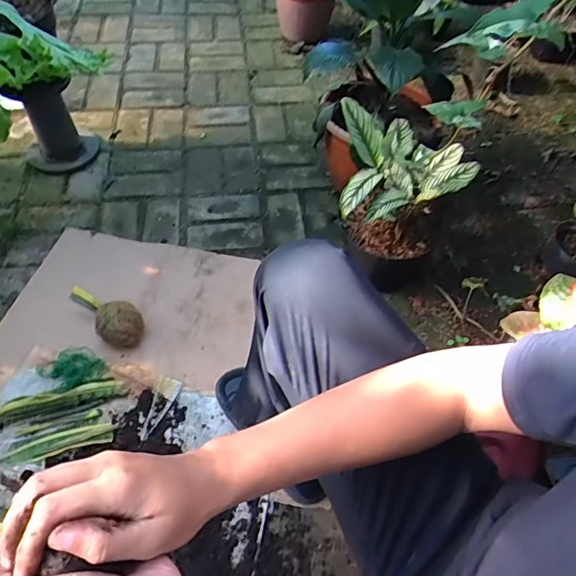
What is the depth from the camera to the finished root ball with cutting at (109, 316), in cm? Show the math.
Edges: (69, 297), (144, 320)
Actual span across the line of sight ≈ 15.8 cm
Apparent span = sqrt((144 - 69)^2 + (320 - 297)^2) = 78 px
Focal length ≈ 470 px
Distance = focal length * actual span / apparent span = 470 * 15.8 / 78 = 95.2 cm
